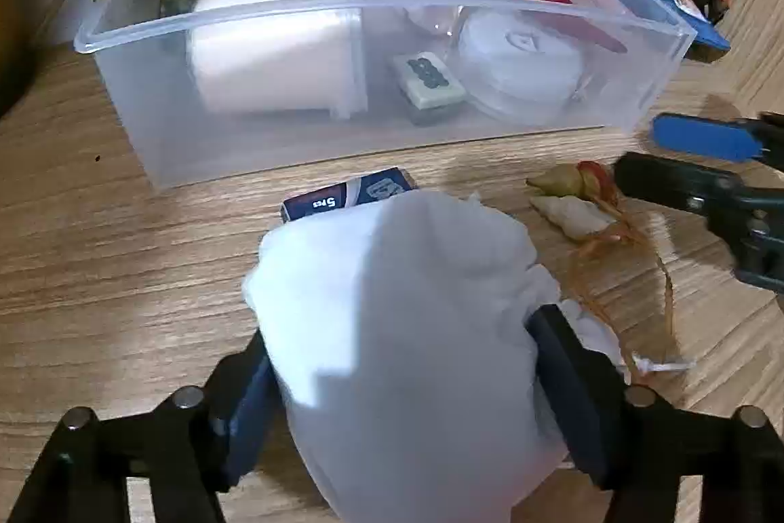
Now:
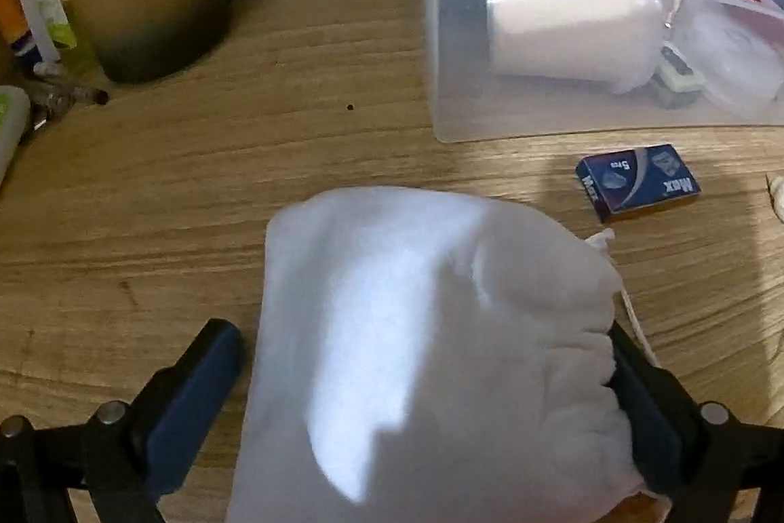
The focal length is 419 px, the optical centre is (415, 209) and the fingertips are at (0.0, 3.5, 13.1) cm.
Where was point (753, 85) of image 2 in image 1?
[532, 90]
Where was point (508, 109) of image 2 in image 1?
[228, 149]
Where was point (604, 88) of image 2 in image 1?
[329, 115]
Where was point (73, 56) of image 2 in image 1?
out of view
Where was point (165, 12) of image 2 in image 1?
out of view
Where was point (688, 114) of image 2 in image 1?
[452, 130]
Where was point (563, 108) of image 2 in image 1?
[288, 141]
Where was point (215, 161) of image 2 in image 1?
out of view
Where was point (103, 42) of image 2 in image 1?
out of view
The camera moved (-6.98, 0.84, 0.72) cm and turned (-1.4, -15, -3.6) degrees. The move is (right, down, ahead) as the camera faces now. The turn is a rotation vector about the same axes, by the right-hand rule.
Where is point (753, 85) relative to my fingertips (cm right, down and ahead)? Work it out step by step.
Same point in image 1: (532, 90)
Lens distortion: too large to triangulate
Depth by eye ≈ 14.4 cm
Right of the camera ≈ 16.0 cm
Down from the camera ≈ -5.9 cm
Offset = (right, down, depth) − fingertips = (16.0, -5.9, 14.4) − (0.0, 3.5, 13.1) = (16.0, -9.4, 1.3) cm
Would the fingertips close on that exact spot? no
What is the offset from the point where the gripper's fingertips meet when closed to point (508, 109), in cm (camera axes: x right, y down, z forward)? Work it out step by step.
Same point in image 1: (228, 149)
Lens distortion: too large to triangulate
Depth by eye ≈ 14.5 cm
Right of the camera ≈ 3.4 cm
Down from the camera ≈ -3.6 cm
Offset = (right, down, depth) − fingertips = (3.4, -3.6, 14.5) − (0.0, 3.5, 13.1) = (3.4, -7.1, 1.4) cm
Would the fingertips close on that exact spot? no
